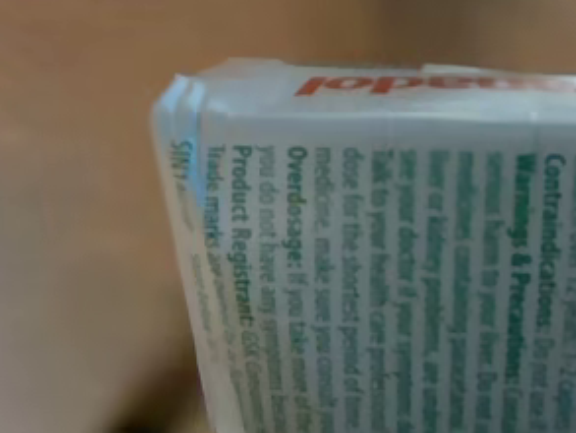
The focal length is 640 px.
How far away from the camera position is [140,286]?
335 mm

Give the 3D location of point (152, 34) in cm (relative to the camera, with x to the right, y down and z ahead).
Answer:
(-6.4, -8.9, 33.2)

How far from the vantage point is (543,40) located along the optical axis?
1.298 feet

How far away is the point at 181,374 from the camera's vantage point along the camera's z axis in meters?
0.34

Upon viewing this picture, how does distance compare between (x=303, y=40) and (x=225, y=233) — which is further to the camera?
(x=303, y=40)

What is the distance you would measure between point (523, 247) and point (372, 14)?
0.33m

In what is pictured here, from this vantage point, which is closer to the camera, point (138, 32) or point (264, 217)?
point (264, 217)

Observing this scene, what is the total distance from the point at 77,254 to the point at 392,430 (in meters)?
0.28

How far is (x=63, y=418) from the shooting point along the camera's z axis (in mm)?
328

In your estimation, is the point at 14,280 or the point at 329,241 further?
the point at 14,280

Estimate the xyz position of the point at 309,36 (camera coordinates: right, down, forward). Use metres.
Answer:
(0.013, -0.098, 0.353)

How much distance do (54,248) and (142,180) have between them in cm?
5.0

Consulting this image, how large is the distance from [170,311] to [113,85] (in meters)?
0.11

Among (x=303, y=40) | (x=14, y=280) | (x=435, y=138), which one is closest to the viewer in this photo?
(x=435, y=138)

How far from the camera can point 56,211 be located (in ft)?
1.06

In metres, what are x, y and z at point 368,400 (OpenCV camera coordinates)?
(0.008, 0.018, 0.062)

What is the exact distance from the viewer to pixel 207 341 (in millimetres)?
64

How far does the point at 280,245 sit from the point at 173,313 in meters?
0.29

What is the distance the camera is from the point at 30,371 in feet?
1.06

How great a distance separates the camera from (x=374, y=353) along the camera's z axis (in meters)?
0.06

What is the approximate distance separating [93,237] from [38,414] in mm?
85

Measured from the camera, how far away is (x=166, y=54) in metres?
0.33

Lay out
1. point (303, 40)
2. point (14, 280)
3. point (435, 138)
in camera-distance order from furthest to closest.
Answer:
1. point (303, 40)
2. point (14, 280)
3. point (435, 138)
